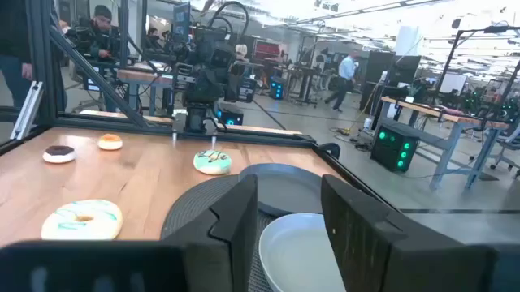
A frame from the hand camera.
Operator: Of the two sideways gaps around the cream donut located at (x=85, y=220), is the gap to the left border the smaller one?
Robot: yes
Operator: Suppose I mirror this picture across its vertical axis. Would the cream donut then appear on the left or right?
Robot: right
